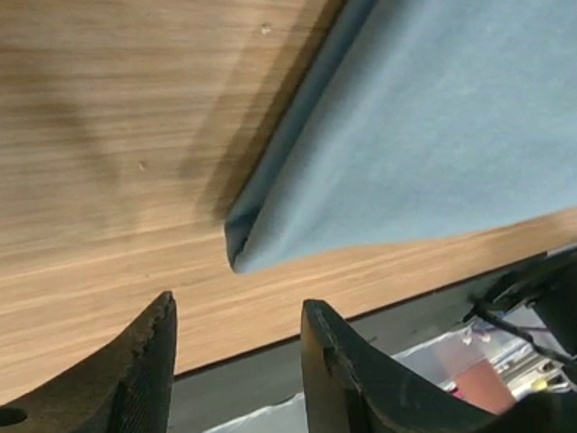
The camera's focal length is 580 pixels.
> Along the gripper's pointing direction, would the blue cloth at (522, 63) lie beyond a 2.1 inches advance? Yes or no?
No.
> gripper has to go left to reach the blue cloth? Yes or no?
No.
